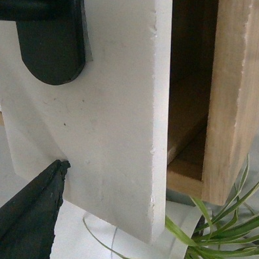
> Determine how far the end effector tips are from the green plant at (227, 226). (Unit: centimeters)
About 42.8 cm
